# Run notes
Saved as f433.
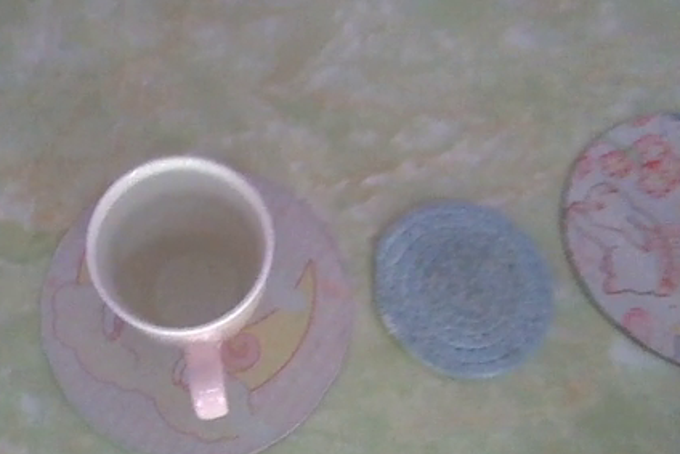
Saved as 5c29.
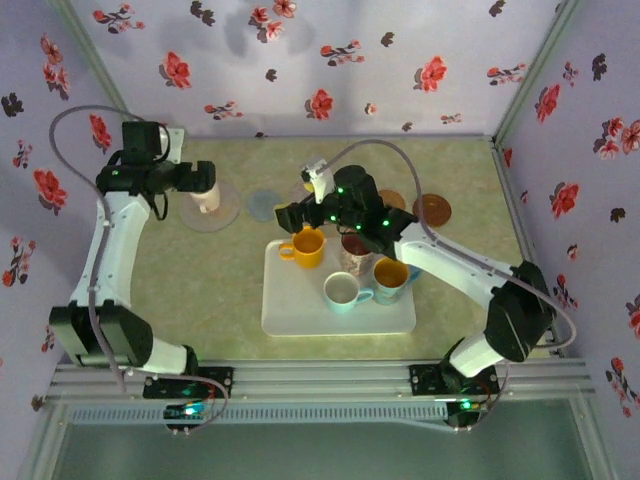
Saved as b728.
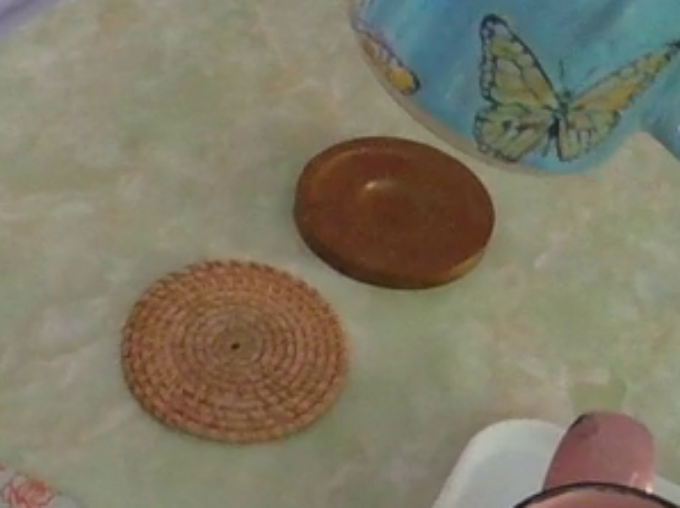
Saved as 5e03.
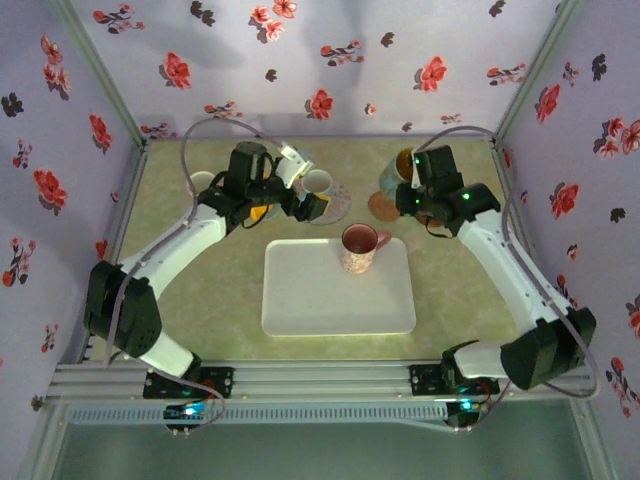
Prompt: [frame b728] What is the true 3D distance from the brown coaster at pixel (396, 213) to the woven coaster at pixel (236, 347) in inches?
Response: The brown coaster at pixel (396, 213) and the woven coaster at pixel (236, 347) are 5 inches apart.

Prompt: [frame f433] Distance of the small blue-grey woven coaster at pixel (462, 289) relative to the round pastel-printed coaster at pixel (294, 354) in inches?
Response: The distance of the round pastel-printed coaster at pixel (294, 354) from the small blue-grey woven coaster at pixel (462, 289) is about 4 inches.

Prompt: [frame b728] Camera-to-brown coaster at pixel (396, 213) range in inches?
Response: From the lens, the brown coaster at pixel (396, 213) is about 19 inches away.

